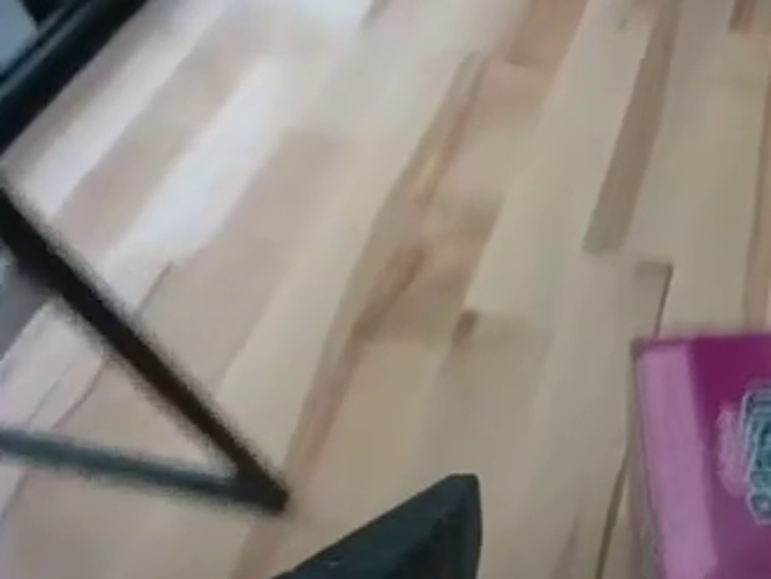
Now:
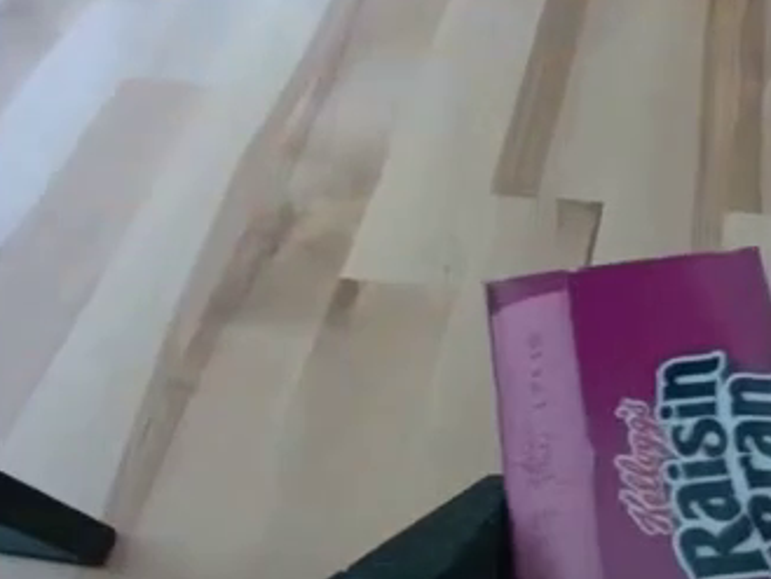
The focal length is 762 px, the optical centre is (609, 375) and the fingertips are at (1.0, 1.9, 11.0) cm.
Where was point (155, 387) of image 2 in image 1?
[317, 385]
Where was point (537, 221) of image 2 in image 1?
[620, 276]
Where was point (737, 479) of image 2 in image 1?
out of view
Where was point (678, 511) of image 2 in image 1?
[749, 484]
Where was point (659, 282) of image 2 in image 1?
[746, 351]
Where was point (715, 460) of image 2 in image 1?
out of view
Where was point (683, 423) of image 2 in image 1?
[757, 432]
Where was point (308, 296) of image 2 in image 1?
[437, 322]
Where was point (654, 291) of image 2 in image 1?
[748, 352]
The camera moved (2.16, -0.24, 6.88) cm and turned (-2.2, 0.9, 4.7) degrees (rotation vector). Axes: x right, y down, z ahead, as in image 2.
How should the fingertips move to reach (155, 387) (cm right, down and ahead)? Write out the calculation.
Same point in image 1: (317, 385)
Lens distortion: small
With the camera's turn undone = (317, 385) rotated by (2.2, -0.9, -4.7) degrees = (304, 380)
Parallax in x = 304 - 155 = 149 px
Pixels from centre = 304 - 609 = -305 px
Depth = (focal length * move right - pixels from centre * move ahead) / parallax = (762 * 2.16 - (-305) * 6.88) / 149 = (1645.92 - (-2098.4)) / 149 = 3744.32 / 149 = 25.1 cm
Right of the camera = (x - centre x) * depth / focal length = (155 - 609) * 25.1 / 762 = -15.0 cm
Down from the camera = (y - centre y) * depth / focal length = (387 - 375) * 25.1 / 762 = 0.4 cm
Offset = (right, down, depth) - fingertips = (-15.0, 0.4, 25.1) - (1.0, 1.9, 11.0) = (-16.0, -1.5, 14.1) cm
Between the fingers? no
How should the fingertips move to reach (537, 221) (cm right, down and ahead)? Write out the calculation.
Same point in image 1: (620, 276)
Lens distortion: small
With the camera's turn undone = (620, 276) rotated by (2.2, -0.9, -4.7) degrees = (599, 246)
Parallax in x = 599 - 537 = 62 px
Pixels from centre = 599 - 609 = -10 px
Depth = (focal length * move right - pixels from centre * move ahead) / parallax = (762 * 2.16 - (-10) * 6.88) / 62 = (1645.92 - (-68.8)) / 62 = 1714.72 / 62 = 27.7 cm
Right of the camera = (x - centre x) * depth / focal length = (537 - 609) * 27.7 / 762 = -2.6 cm
Down from the camera = (y - centre y) * depth / focal length = (221 - 375) * 27.7 / 762 = -5.6 cm
Offset = (right, down, depth) - fingertips = (-2.6, -5.6, 27.7) - (1.0, 1.9, 11.0) = (-3.6, -7.5, 16.7) cm
Between the fingers? no
